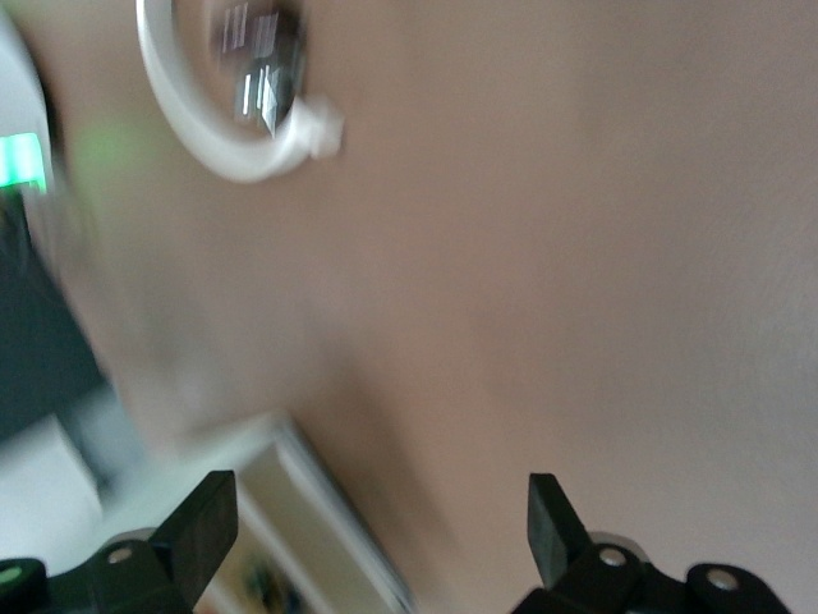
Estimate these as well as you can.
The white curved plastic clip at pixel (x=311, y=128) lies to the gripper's left.
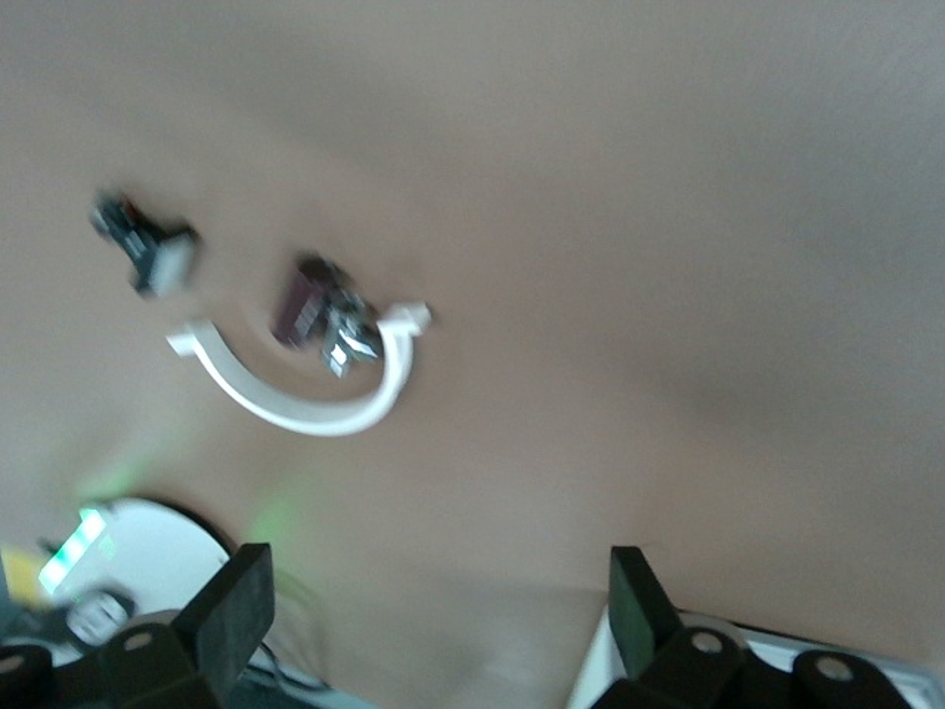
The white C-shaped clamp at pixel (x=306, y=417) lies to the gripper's left.
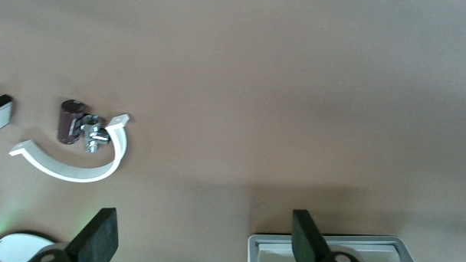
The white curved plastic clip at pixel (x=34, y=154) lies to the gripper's left.
